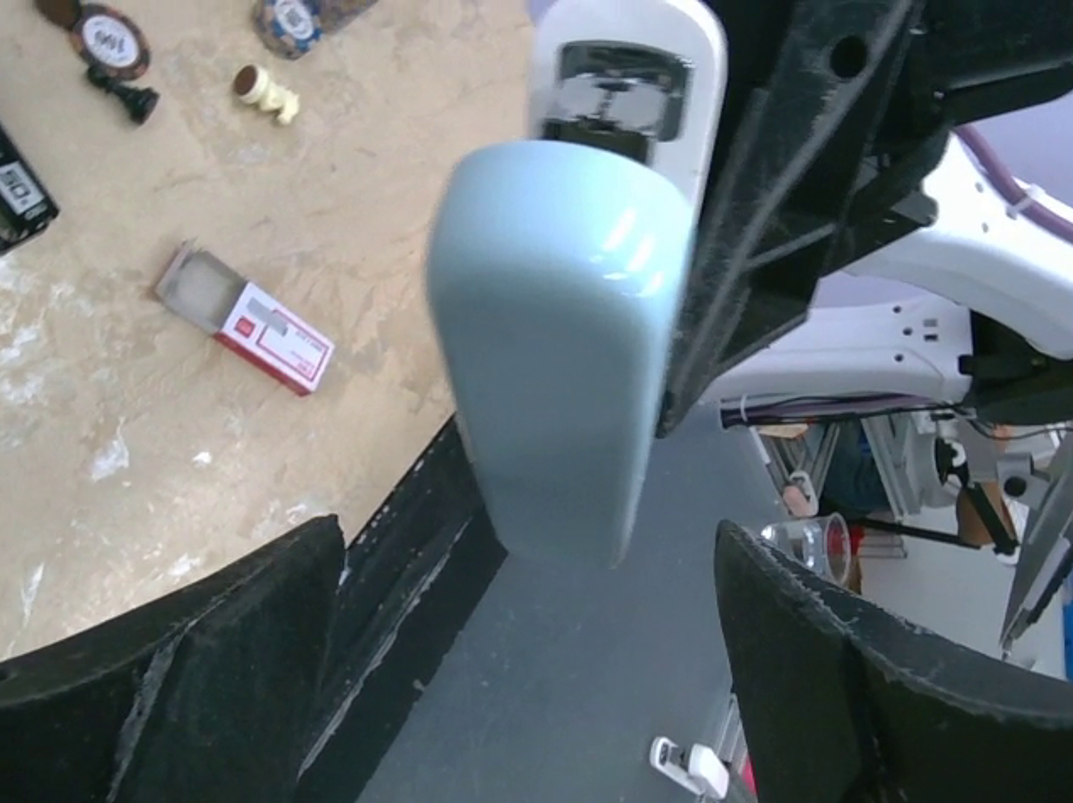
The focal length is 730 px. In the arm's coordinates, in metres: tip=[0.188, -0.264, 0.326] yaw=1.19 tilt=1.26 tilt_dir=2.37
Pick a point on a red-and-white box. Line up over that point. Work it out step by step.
Red-and-white box: at (209, 295)
Spot straight below the gripper: (37, 563)
Offset right in the picture ≈ 0.061 m
Offset up in the picture ≈ 0.154 m
Picture right, in the arm's axes = (cos(yaw), sin(yaw)) = (cos(1.19), sin(1.19)) = (0.372, 0.928)
Picture up, in the arm's axes = (-sin(yaw), cos(yaw)) = (-0.928, 0.372)
Move = offset right * picture right + offset up * picture up = 0.061 * (0.372, 0.928) + 0.154 * (-0.928, 0.372) = (-0.120, 0.114) m
New position = tip + move = (0.188, -0.264) + (-0.120, 0.114) = (0.068, -0.150) m
Length of the move = sqrt((-0.120)^2 + 0.114^2) = 0.166 m
Already lined up (within 0.02 m)? 0.166 >= 0.02, so no
